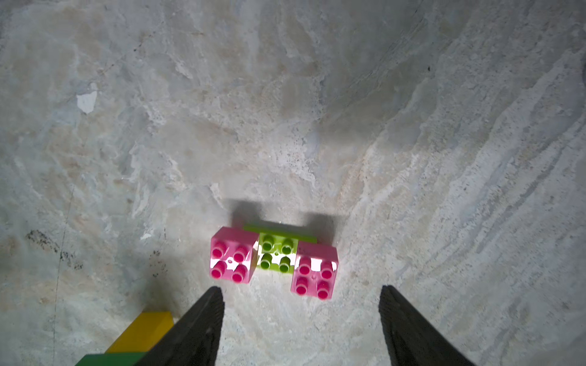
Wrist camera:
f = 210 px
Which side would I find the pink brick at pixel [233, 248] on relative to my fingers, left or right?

Left.

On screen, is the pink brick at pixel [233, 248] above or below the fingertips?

In the image, the pink brick at pixel [233, 248] is above the fingertips.

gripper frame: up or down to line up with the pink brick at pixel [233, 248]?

It's down.

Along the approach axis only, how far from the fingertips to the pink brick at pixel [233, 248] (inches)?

2.1 in or so.

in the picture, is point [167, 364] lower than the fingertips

Yes.

